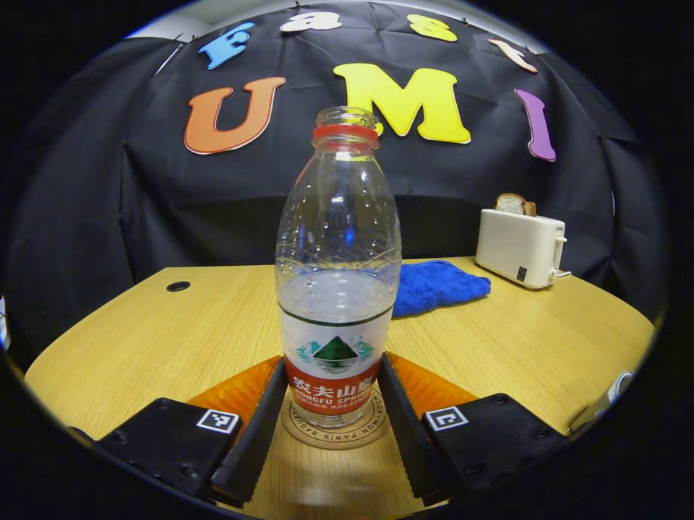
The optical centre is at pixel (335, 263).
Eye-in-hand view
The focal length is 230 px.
Prompt: The camera defines the axes x forward, y left, z up. What's the position of the bottle relative to it in cm?
Response: (8.7, -0.1, 1.1)

Prompt: With the camera at the origin and axes x forward, y left, z up, what are the coordinates of the white toaster in cm?
Response: (33.0, -35.3, 5.3)

